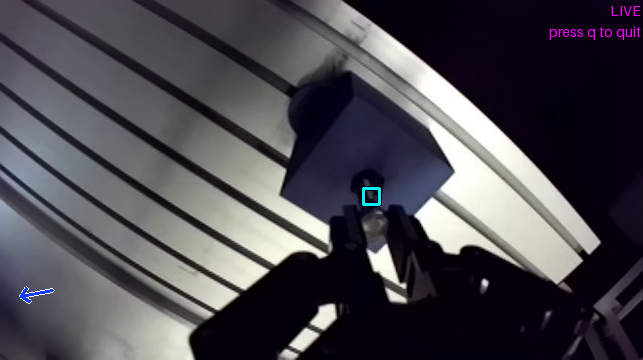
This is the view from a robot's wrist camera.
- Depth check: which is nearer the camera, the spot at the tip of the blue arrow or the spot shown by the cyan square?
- the spot shown by the cyan square
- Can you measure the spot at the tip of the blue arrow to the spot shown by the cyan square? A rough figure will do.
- My estimate is 54cm.
